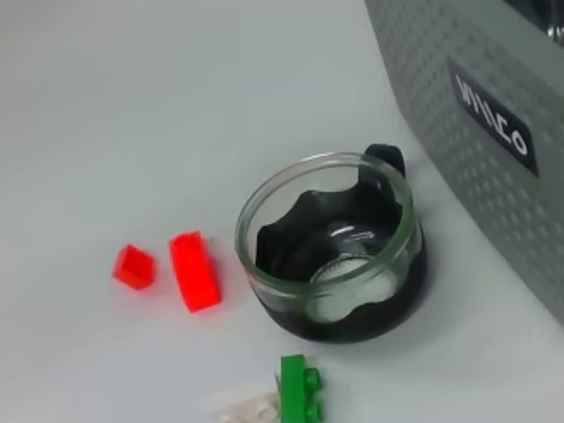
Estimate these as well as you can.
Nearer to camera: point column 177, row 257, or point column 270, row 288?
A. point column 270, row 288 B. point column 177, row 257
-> A
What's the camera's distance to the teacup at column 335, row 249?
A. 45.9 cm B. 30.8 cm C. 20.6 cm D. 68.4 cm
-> A
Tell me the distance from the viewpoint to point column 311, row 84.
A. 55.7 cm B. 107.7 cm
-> A
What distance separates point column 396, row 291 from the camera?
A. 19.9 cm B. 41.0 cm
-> B
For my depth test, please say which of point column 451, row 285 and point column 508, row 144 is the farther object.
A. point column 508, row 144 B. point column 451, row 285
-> B
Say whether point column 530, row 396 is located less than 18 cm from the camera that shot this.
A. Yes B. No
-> B
